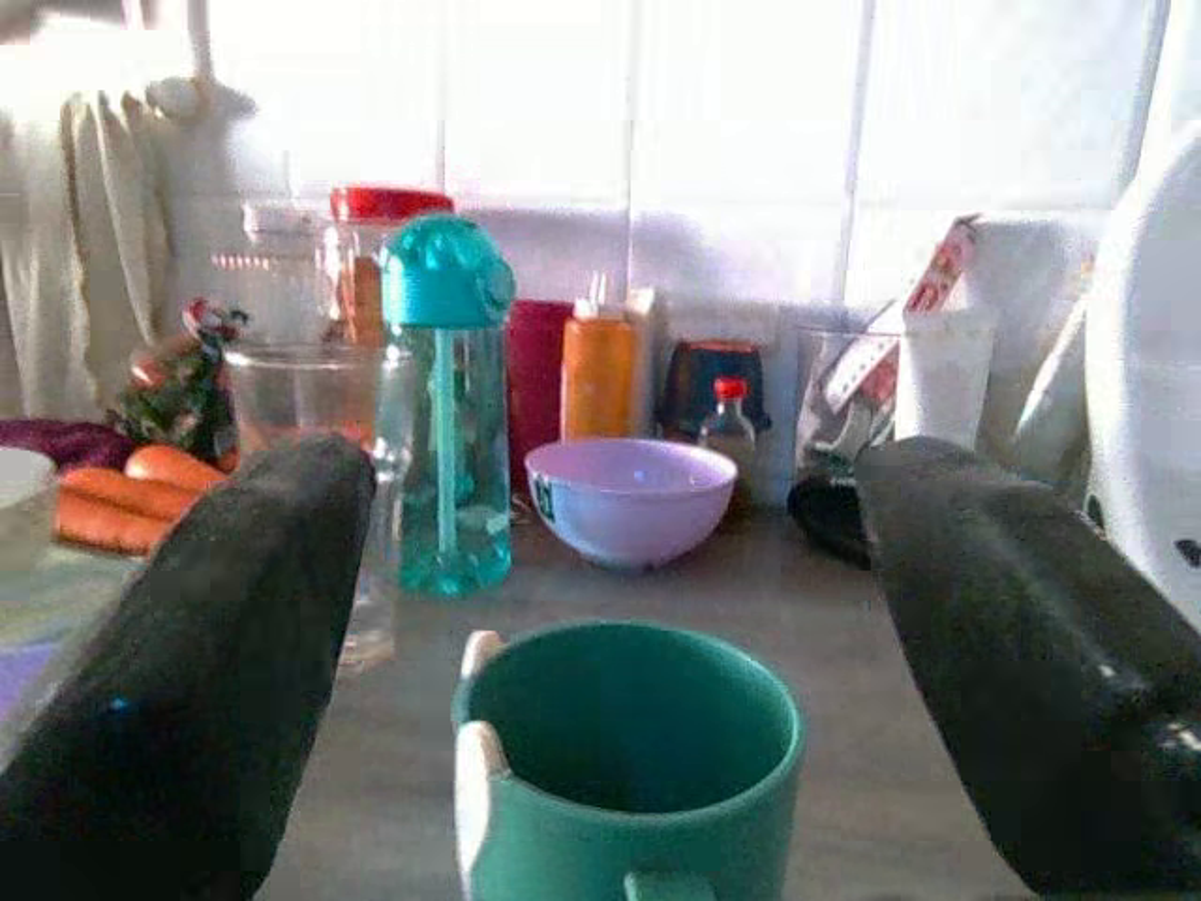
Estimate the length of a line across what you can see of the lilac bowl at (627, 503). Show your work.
Physical size ≈ 12.2 cm
Edge pixels: (537, 503), (727, 503)
Apparent size = 727 - 537 = 190 px
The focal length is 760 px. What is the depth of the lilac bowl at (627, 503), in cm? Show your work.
Depth = focal length * physical size / apparent size = 760 * 12.2 / 190 = 48.8 cm
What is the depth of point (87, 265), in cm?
79.8
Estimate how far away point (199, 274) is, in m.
0.83
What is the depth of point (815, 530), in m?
0.54
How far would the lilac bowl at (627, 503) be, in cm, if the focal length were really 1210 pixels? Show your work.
Depth = focal length * physical size / apparent size = 1210 * 12.2 / 190 = 77.7 cm
